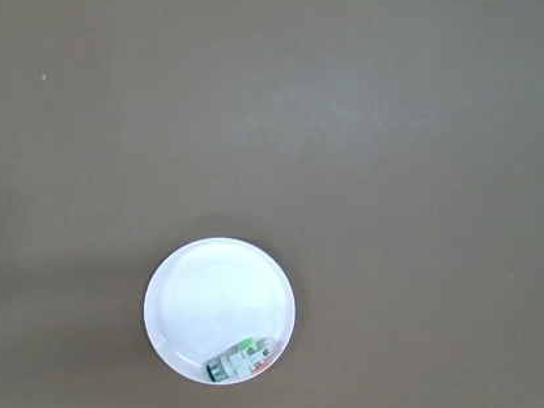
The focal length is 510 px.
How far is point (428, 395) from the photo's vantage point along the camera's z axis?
2.131 feet

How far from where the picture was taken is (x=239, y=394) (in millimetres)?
632

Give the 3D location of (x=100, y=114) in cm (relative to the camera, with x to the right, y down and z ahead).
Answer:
(-20.6, -10.6, 60.1)

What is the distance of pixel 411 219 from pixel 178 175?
28.9 cm

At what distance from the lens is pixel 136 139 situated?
23.86 inches

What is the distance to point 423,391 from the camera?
2.130 feet

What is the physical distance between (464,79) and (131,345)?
1.708 ft

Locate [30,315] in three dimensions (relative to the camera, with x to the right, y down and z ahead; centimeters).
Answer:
(-30.5, 14.1, 60.7)

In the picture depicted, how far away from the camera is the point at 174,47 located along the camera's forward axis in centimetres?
60.4

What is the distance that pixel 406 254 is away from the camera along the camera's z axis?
637 millimetres

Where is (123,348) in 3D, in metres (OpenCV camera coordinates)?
(-0.189, 0.184, 0.618)

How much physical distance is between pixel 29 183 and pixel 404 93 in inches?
18.28

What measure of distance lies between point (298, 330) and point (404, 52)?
0.357 meters

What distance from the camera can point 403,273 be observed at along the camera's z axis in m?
0.638

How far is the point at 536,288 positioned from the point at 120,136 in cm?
54.9

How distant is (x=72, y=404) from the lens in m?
0.617

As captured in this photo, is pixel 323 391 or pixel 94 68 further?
pixel 323 391

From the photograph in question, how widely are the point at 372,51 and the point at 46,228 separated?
1.461 feet

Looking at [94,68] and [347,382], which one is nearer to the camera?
[94,68]

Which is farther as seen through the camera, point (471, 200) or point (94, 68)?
point (471, 200)

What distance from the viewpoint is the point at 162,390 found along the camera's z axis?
2.050 ft
